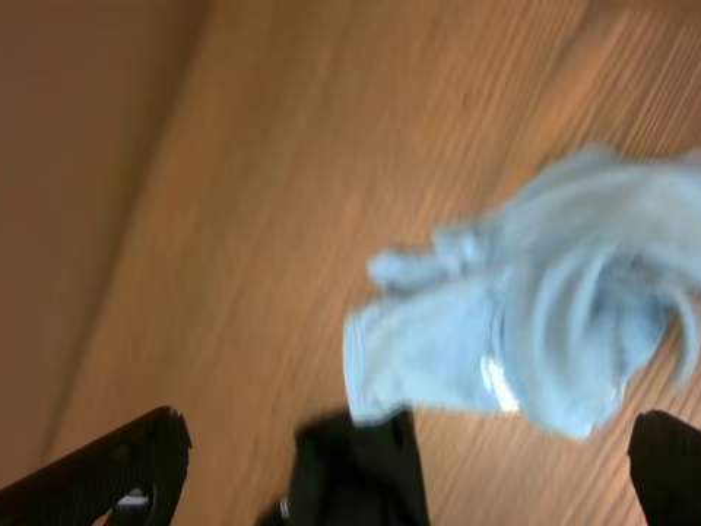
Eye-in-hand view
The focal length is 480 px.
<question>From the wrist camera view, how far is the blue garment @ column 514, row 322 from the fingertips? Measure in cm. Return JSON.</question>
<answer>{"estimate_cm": 27.2}</answer>
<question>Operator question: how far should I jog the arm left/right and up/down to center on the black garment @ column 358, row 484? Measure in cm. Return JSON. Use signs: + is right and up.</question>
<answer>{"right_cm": -4.5, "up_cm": -28.4}</answer>
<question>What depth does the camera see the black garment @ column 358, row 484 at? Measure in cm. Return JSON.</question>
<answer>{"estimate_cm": 42.0}</answer>
